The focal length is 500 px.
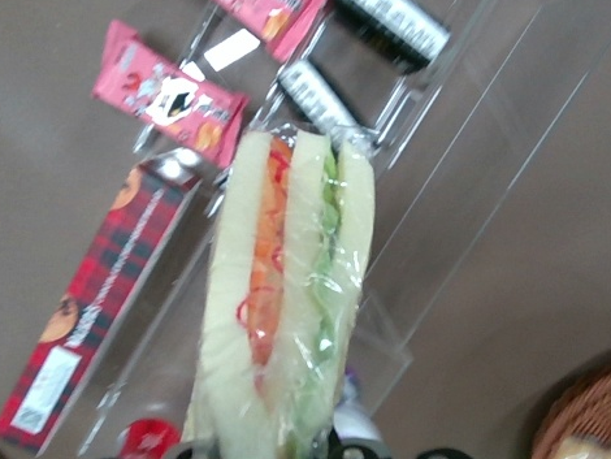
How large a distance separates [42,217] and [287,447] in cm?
42.0

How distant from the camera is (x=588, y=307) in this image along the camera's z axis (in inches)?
19.17

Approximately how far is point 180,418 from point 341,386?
0.403 meters

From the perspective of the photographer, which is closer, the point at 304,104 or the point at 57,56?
the point at 304,104

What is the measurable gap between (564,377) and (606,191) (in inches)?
7.55

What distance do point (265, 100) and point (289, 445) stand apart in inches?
14.24

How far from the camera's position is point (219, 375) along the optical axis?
11.9cm

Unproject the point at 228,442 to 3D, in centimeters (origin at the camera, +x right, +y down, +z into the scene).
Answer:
(-1.7, 4.7, 11.0)

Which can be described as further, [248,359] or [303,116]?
[303,116]

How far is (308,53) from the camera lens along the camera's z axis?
15.45 inches

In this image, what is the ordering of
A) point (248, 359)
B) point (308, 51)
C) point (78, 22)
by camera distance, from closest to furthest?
point (248, 359) < point (308, 51) < point (78, 22)

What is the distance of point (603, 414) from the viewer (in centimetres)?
48.5

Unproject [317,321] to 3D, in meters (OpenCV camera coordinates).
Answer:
(0.003, 0.025, 0.133)

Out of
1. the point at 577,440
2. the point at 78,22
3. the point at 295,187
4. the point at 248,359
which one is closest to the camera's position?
the point at 248,359

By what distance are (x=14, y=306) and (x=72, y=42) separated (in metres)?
0.247

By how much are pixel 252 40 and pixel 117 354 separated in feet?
1.020

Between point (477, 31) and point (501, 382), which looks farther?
point (501, 382)

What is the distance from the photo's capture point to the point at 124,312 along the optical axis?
1.192 feet

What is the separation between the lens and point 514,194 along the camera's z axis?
0.463 m

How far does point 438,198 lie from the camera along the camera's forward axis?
462mm

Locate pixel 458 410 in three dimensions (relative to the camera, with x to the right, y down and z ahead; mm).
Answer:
(157, 185, 505)

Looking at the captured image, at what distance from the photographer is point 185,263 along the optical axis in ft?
1.487

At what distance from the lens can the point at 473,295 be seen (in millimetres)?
482
